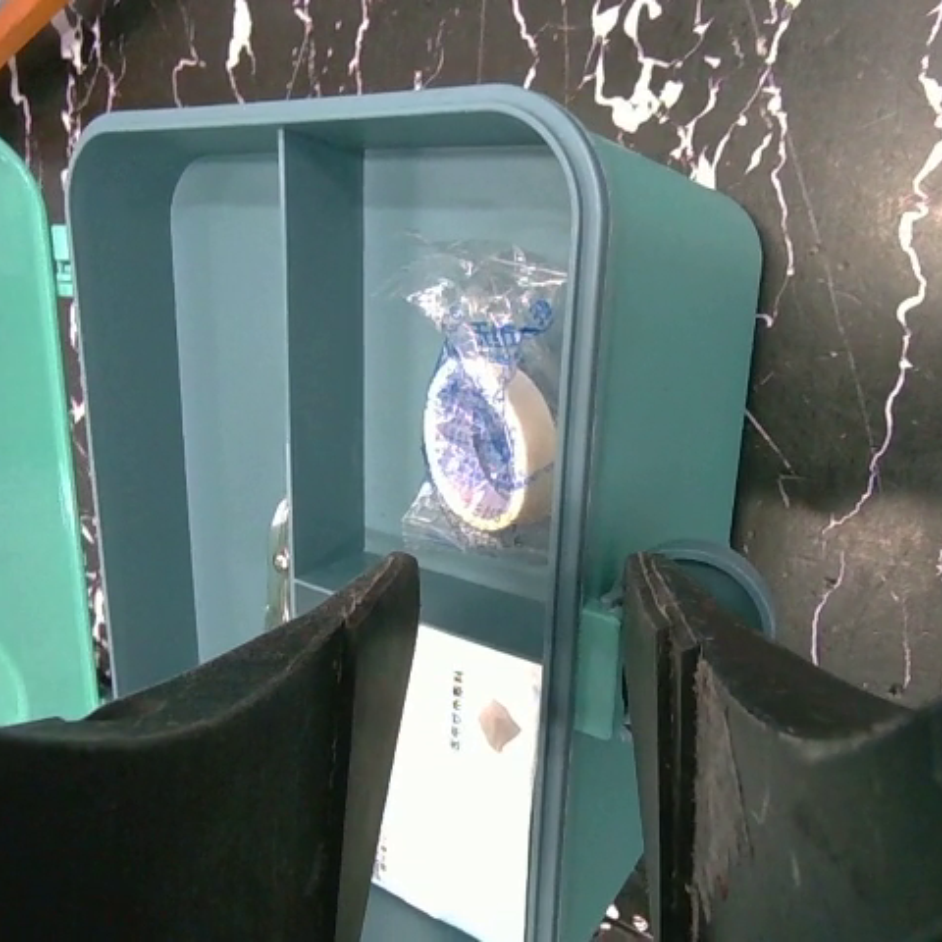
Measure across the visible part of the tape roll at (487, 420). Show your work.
Real span: about 3.7 cm
Edges: (482, 528), (495, 366)
Apparent span = sqrt((495 - 482)^2 + (528 - 366)^2) = 163 px
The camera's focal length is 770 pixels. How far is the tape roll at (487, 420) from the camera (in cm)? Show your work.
Distance = focal length * real span / apparent span = 770 * 3.7 / 163 = 17.5 cm
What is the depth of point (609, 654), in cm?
14.9
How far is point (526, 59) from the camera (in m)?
0.265
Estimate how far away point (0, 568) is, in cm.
23.2
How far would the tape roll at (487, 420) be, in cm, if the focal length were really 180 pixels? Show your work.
Distance = focal length * real span / apparent span = 180 * 3.7 / 163 = 4.1 cm
